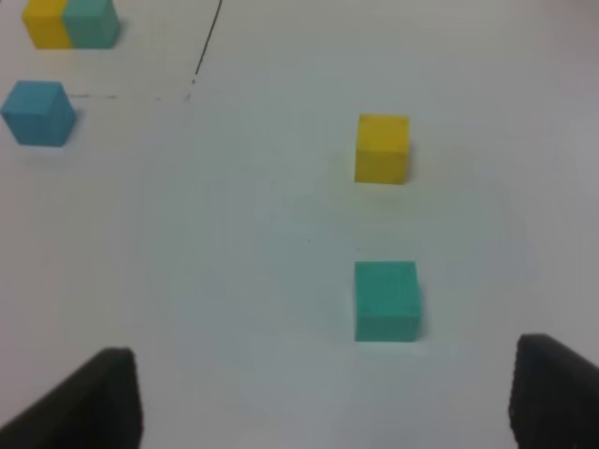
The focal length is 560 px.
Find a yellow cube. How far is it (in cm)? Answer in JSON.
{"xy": [383, 149], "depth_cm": 43.8}
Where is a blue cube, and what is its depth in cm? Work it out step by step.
Position in the image: (37, 112)
Endpoints: (36, 145), (39, 81)
Apparent span = √((39 − 36)² + (145 − 81)²) = 64 px
Physical span ≈ 5.6 cm
Depth = focal length × physical span ÷ apparent span = 560 × 5.6 ÷ 64 = 49.0 cm
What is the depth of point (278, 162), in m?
0.487
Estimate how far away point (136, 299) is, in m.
0.407
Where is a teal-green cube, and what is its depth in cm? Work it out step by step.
Position in the image: (386, 299)
Endpoints: (388, 262), (388, 341)
Apparent span = 341 − 262 = 79 px
Physical span ≈ 5.3 cm
Depth = focal length × physical span ÷ apparent span = 560 × 5.3 ÷ 79 = 37.6 cm
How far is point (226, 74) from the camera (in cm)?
56.7
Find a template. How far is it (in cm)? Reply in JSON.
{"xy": [70, 22], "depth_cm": 57.4}
